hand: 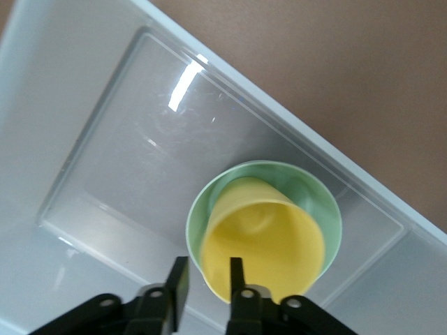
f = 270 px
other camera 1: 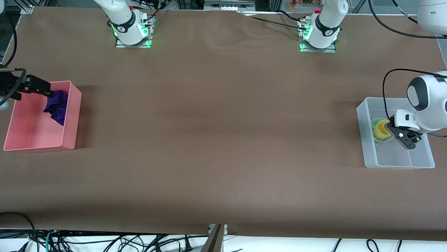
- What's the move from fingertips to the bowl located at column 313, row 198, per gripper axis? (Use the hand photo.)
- Right 8.6 cm; up 3.2 cm; forward 7.0 cm
